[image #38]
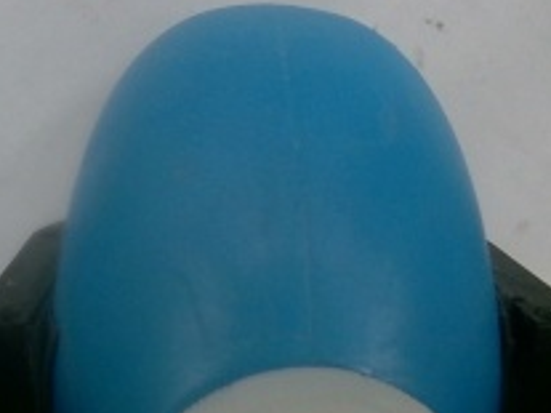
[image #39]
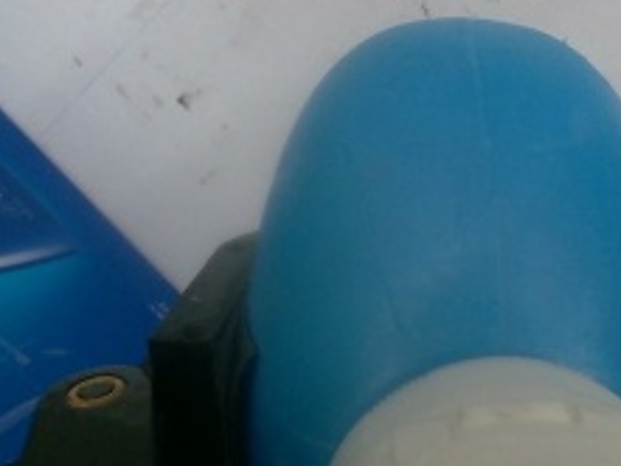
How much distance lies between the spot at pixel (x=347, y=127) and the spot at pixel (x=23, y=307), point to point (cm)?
19.7
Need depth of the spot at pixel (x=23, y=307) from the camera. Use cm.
24.2
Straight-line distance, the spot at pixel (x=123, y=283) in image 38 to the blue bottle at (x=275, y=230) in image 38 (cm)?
2.1
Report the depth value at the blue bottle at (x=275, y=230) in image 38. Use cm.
7.6
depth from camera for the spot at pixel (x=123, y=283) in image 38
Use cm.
7.5
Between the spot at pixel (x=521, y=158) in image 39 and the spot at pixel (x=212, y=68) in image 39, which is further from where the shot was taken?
spot at pixel (x=212, y=68) in image 39
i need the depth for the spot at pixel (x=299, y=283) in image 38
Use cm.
7.3
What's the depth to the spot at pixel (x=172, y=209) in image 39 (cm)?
33.7
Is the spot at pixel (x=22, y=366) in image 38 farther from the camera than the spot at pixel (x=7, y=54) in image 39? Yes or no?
no
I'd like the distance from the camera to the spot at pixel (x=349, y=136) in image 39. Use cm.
8.4
